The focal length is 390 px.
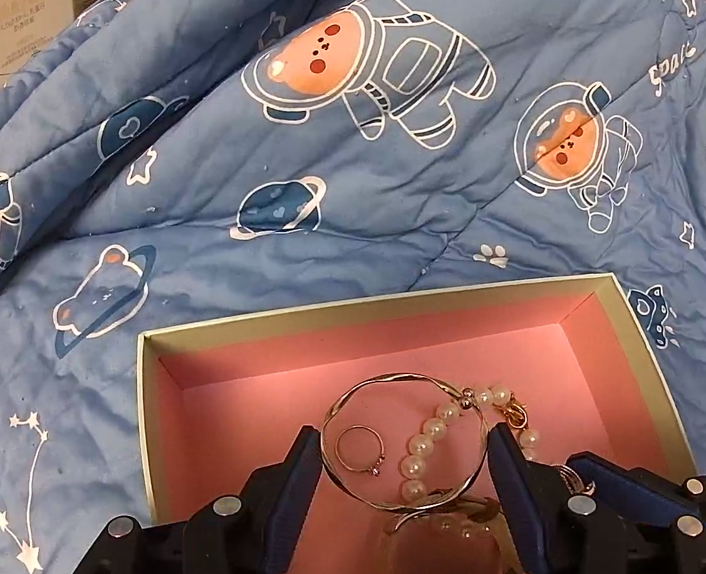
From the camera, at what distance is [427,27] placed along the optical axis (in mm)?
139

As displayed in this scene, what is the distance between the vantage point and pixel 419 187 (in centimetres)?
18.9

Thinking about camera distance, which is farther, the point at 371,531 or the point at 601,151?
the point at 601,151

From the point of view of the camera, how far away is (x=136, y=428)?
0.128 m

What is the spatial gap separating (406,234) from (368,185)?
0.036 m

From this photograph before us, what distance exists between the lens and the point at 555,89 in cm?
16.6

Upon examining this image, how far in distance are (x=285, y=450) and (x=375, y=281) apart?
9.0 cm

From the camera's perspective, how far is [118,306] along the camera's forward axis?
154 millimetres

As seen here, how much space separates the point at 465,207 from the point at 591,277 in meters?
0.081

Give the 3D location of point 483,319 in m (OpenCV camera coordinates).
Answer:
(0.057, 0.014, 0.159)

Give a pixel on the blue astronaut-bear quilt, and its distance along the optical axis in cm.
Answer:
[383, 180], 18.6 cm

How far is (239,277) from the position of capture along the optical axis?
0.175m

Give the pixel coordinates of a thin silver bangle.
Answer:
(396, 379)

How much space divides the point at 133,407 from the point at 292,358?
71 mm

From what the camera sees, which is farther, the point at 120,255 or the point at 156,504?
the point at 120,255

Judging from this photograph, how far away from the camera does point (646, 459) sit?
12.8cm

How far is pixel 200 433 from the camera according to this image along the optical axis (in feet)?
0.439

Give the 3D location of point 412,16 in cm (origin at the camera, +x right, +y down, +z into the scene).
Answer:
(2.1, -12.1, 13.9)

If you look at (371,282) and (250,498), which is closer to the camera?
(250,498)

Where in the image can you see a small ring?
(359, 451)

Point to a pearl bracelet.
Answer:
(425, 443)
